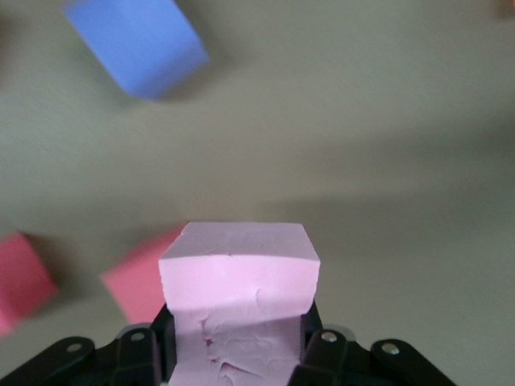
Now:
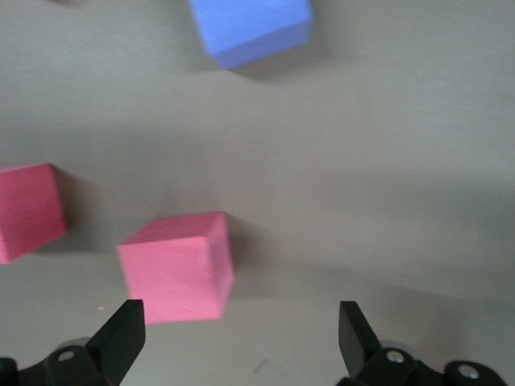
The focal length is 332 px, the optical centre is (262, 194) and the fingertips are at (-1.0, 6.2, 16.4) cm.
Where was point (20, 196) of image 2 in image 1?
[6, 269]
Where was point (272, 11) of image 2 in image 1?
[168, 45]
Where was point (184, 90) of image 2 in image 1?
[120, 130]
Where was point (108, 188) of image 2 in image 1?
[82, 236]
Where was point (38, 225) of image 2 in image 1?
[28, 289]
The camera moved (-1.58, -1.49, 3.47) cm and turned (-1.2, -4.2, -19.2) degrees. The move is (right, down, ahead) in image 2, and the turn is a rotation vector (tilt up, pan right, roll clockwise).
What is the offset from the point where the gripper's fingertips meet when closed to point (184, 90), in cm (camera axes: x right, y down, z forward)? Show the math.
In image 1: (120, 130)
Lens distortion: small
Corrected for the turn = (120, 130) rotated by (1.2, 4.2, 19.2) degrees = (176, 86)
Shift in x = 176 - 184 = -8 px, too small to triangulate
Depth by eye ≈ 24.7 cm
Right of the camera = (x - centre x) · depth / focal length = (184 - 262) · 24.7 / 332 = -5.8 cm
Down from the camera = (y - centre y) · depth / focal length = (90 - 194) · 24.7 / 332 = -7.7 cm
Offset = (right, down, depth) - fingertips = (-5.8, -7.7, 24.7) - (-1.0, 6.2, 16.4) = (-4.8, -13.9, 8.3) cm
Is that point where the fingertips would close? no
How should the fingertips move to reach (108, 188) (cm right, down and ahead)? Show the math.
In image 1: (82, 236)
Lens distortion: small
Corrected for the turn = (82, 236) rotated by (1.2, 4.2, 19.2) degrees = (110, 172)
Shift in y = 172 - 188 = -16 px
Pixels from centre = 172 - 194 = -22 px
Depth = (focal length · move down - pixels from centre · move ahead) / shift = (332 · (-1.49) - (-22) · 3.47) / (-16) = (-494.68 - (-76.34)) / (-16) = -418.34 / (-16) = 26.1 cm
Right of the camera = (x - centre x) · depth / focal length = (108 - 262) · 26.1 / 332 = -12.1 cm
Down from the camera = (y - centre y) · depth / focal length = (188 - 194) · 26.1 / 332 = -0.5 cm
Offset = (right, down, depth) - fingertips = (-12.1, -0.5, 26.1) - (-1.0, 6.2, 16.4) = (-11.1, -6.7, 9.7) cm
Is that point where the fingertips would close? no
